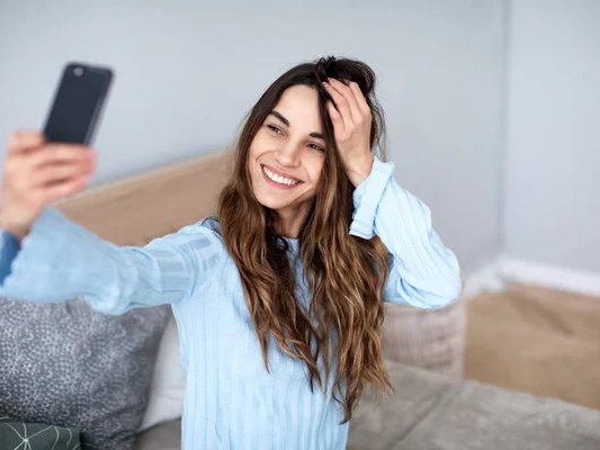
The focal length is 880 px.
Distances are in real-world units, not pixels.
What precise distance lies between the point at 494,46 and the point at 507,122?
1.21ft

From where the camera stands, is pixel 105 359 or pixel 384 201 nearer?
pixel 384 201

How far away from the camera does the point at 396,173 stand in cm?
311

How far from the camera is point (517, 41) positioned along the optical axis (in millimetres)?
3669

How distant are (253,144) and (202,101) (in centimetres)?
92

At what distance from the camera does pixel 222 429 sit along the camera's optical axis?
4.88ft

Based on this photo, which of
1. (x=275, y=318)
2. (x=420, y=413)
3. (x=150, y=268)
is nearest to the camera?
(x=150, y=268)

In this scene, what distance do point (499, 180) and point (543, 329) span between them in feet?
2.46

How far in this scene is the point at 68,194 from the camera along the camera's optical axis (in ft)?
2.87

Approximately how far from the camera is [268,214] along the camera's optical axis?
1544 mm

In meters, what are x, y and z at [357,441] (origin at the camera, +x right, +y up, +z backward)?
(0.13, -0.48, -1.94)

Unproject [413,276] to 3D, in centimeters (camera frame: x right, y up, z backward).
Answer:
(20, -9, -151)

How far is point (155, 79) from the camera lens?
7.26 ft

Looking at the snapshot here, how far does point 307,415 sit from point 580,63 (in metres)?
2.49

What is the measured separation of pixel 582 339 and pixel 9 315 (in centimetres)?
233

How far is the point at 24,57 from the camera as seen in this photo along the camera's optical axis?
190 cm

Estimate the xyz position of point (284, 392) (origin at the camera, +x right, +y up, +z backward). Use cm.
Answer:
(-3, -28, -150)

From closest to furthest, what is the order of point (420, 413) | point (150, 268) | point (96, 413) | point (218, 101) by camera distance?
point (150, 268) → point (96, 413) → point (420, 413) → point (218, 101)

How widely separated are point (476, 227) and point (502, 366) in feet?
2.53

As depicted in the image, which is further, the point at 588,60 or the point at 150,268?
the point at 588,60

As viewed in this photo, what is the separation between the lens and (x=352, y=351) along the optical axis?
5.16ft

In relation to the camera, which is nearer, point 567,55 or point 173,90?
point 173,90

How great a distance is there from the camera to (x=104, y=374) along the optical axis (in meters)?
1.76
